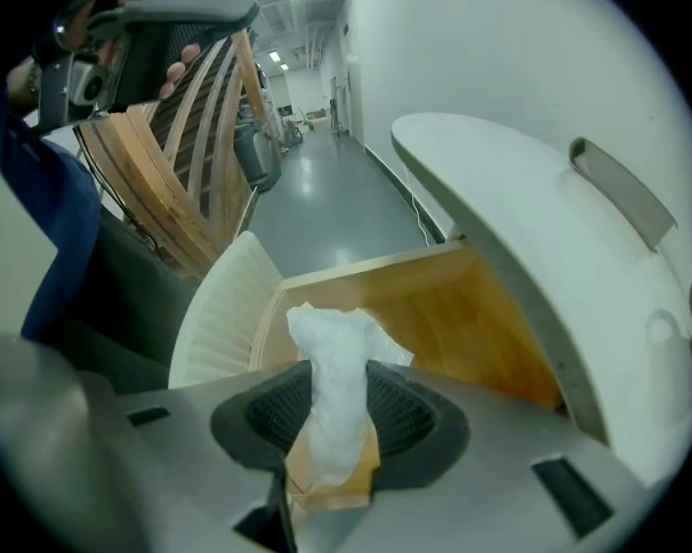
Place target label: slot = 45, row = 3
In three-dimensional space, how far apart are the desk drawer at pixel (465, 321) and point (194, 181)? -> Roughly 132.3 cm
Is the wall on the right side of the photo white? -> Yes, it is white.
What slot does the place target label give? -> Slot 45
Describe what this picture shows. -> A gripper holds a crumpled white item over an open wooden drawer, with a long grey-floored corridor beyond.
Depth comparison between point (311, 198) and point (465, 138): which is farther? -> Point (311, 198)
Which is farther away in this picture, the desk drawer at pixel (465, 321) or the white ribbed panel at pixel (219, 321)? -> The desk drawer
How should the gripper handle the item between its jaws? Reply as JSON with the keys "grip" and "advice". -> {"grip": "gentle", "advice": "Keep a light, steady hold so the soft item does not tear or slip, and open the jaws slowly to let go."}
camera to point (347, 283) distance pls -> Roughly 20.8 cm
